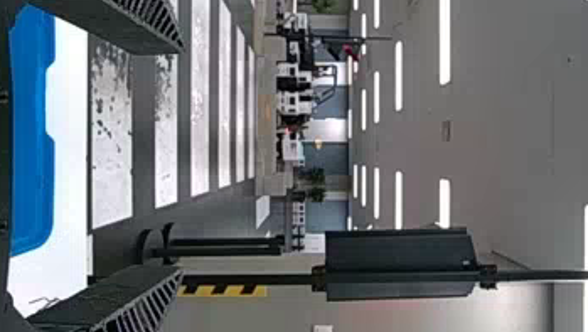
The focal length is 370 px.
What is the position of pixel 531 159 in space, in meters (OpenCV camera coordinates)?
(1.750, -0.050, 2.558)

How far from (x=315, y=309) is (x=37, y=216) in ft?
7.303

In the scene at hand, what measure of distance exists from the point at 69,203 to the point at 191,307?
2100mm

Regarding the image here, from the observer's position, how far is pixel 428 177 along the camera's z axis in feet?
16.172

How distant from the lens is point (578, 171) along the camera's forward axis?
2.058 m

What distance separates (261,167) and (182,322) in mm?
4726

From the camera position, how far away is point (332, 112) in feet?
39.184

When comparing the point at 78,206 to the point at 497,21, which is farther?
the point at 497,21

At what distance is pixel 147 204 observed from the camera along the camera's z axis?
2504 mm

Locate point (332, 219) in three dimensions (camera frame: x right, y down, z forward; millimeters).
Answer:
(1293, 1777, 12027)

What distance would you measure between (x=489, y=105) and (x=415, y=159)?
2436mm

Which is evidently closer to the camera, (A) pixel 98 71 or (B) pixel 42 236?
(B) pixel 42 236

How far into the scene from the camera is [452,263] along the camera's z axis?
5.472ft

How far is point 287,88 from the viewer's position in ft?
31.321

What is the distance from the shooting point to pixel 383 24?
7.961 metres

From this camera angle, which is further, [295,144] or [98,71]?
[295,144]

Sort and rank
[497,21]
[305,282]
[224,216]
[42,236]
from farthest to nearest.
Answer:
[224,216] > [497,21] > [305,282] > [42,236]

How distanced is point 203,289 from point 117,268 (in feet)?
1.808

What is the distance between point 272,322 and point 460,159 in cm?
268.5

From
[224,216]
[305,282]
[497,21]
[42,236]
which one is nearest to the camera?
[42,236]

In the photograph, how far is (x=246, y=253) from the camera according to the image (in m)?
2.443

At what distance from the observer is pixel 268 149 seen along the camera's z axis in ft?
23.893

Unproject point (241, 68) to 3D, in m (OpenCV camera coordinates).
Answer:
(-0.761, -1.445, 5.414)
